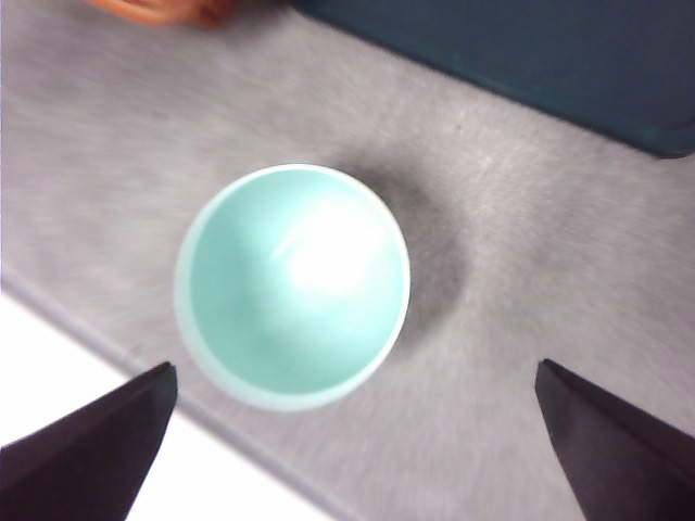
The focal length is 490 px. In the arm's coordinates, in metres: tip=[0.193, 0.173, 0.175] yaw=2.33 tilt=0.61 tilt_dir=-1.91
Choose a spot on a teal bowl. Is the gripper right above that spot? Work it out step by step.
Teal bowl: pixel (294, 284)
Spot straight below the gripper: (441, 356)
Gap right in the picture ≈ -0.085 m
Gap up in the picture ≈ 0.041 m
Picture right, in the arm's axes = (cos(yaw), sin(yaw)) = (cos(2.33), sin(2.33)) = (-0.688, 0.725)
Picture up, in the arm's axes = (-sin(yaw), cos(yaw)) = (-0.725, -0.688)
Move = gap right × picture right + gap up × picture up = -0.085 × (-0.688, 0.725) + 0.041 × (-0.725, -0.688) = (0.029, -0.090) m
New position = tip + move = (0.193, 0.173) + (0.029, -0.090) = (0.222, 0.083) m
Length of the move = √(0.029² + (-0.090)²) = 0.095 m
Lined up (within 0.02 m)? 0.095 ≥ 0.02, so no
